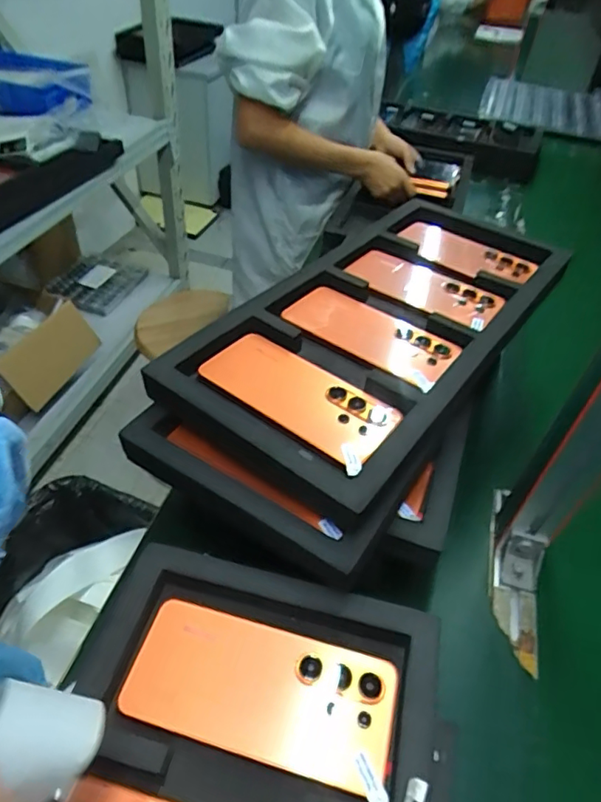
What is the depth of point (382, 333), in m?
0.52
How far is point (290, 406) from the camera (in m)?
0.45
